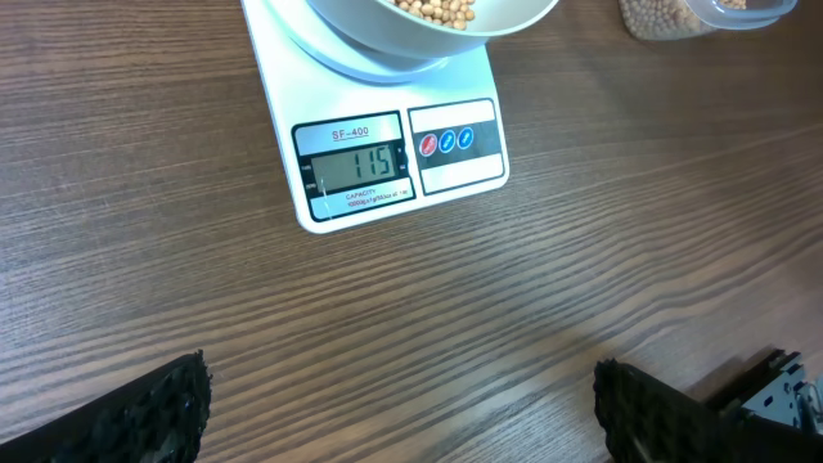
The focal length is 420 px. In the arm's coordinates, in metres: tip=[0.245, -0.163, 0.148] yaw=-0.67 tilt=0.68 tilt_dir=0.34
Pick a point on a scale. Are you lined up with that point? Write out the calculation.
Scale: pixel (390, 124)
Where the gripper would land if lowered straight down: (300, 317)
Gap right in the image ≈ 0.045 m
Gap up in the image ≈ 0.115 m
Image right, in the arm's axes = (cos(yaw), sin(yaw)) = (cos(-0.67), sin(-0.67)) = (0.784, -0.621)
Image up, in the arm's axes = (-sin(yaw), cos(yaw)) = (0.621, 0.784)
Move = gap right × image right + gap up × image up = 0.045 × (0.784, -0.621) + 0.115 × (0.621, 0.784) = (0.107, 0.062) m
Target = tip + move = (0.245, -0.163) + (0.107, 0.062) = (0.352, -0.101) m
Distance to move = √(0.107² + 0.062²) = 0.124 m
Lined up (within 0.02 m)? 0.124 ≥ 0.02, so no
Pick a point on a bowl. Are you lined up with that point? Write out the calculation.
Bowl: pixel (369, 19)
Where the gripper would land if lowered straight down: (300, 317)
Gap right in the image ≈ 0.012 m
Gap up in the image ≈ 0.137 m
Image right, in the arm's axes = (cos(yaw), sin(yaw)) = (cos(-0.67), sin(-0.67)) = (0.784, -0.621)
Image up, in the arm's axes = (-sin(yaw), cos(yaw)) = (0.621, 0.784)
Move = gap right × image right + gap up × image up = 0.012 × (0.784, -0.621) + 0.137 × (0.621, 0.784) = (0.094, 0.100) m
Target = tip + move = (0.245, -0.163) + (0.094, 0.100) = (0.339, -0.063) m
Distance to move = √(0.094² + 0.100²) = 0.137 m
Lined up (within 0.02 m)? 0.137 ≥ 0.02, so no
